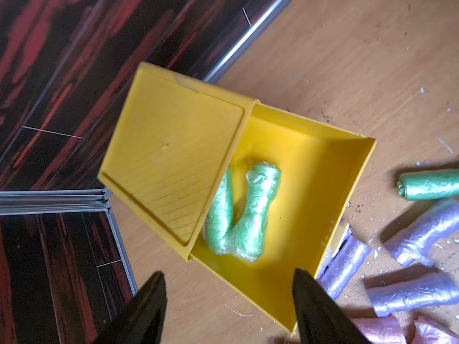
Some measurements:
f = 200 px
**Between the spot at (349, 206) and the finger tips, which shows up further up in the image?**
the spot at (349, 206)

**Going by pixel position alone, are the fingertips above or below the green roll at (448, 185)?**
below

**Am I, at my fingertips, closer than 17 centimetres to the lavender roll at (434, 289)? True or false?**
false

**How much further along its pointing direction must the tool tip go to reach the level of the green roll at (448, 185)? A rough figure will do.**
about 18 centimetres

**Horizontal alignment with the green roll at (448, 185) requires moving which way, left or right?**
right

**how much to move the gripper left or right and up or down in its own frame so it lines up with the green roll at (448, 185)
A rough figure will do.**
right 31 centimetres, down 6 centimetres

